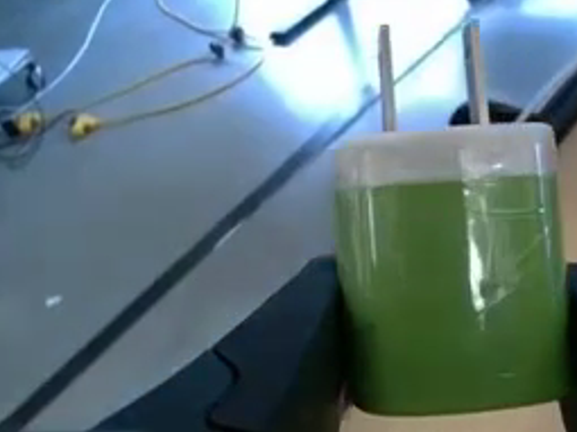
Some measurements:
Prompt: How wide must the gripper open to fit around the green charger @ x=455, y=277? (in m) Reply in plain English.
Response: Approximately 0.028 metres.

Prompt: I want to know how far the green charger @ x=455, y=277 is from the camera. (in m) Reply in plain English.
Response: The green charger @ x=455, y=277 sits about 0.087 metres away.

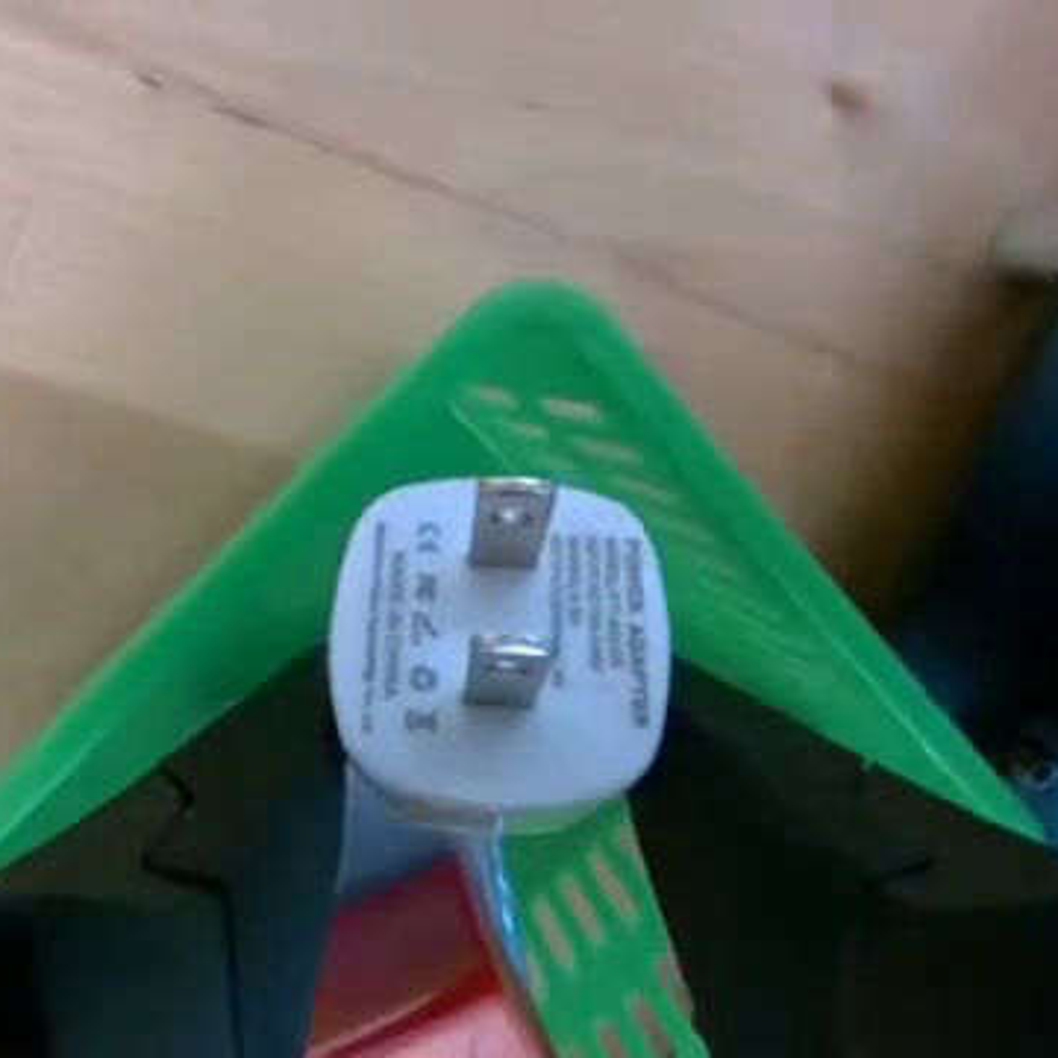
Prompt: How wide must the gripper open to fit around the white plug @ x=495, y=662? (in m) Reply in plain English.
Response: Approximately 0.030 metres.

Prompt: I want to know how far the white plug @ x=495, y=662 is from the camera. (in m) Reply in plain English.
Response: The white plug @ x=495, y=662 sits about 0.081 metres away.

